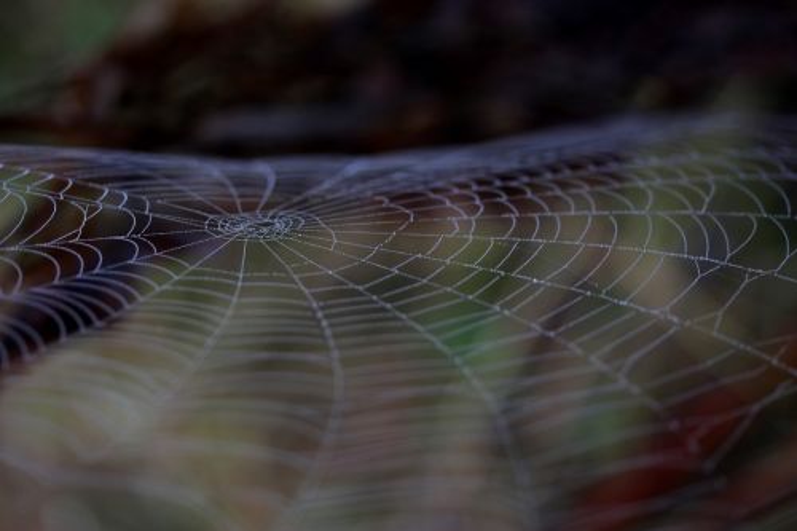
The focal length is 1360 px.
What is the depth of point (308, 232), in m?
0.31
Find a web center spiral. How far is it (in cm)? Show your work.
Location: (255, 225)
Edges: (206, 227), (303, 224)
Span in pixels = √((303 - 206)² + (227 - 224)²) = 97 px
Real span ≈ 2.2 cm
Distance = focal length · real span / span in pixels = 1360 · 2.2 / 97 = 30.8 cm
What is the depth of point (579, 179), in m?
0.34
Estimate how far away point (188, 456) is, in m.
0.24
